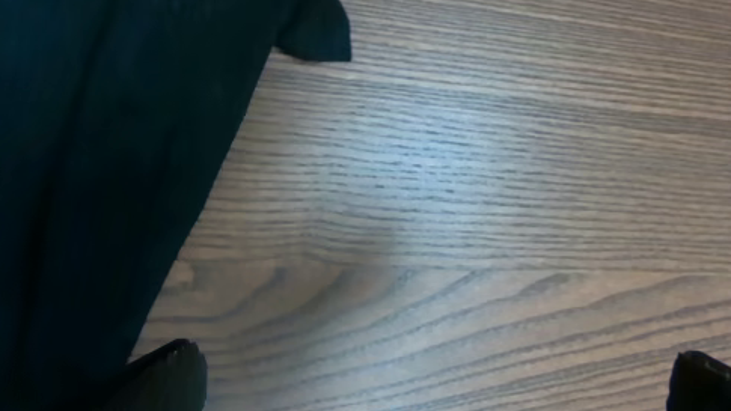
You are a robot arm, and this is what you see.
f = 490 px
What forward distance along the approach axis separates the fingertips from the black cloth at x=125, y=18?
Approx. 0.134 m
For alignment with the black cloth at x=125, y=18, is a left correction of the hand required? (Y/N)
Y
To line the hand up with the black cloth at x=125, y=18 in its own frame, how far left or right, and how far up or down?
0.125 m left / 0.051 m up
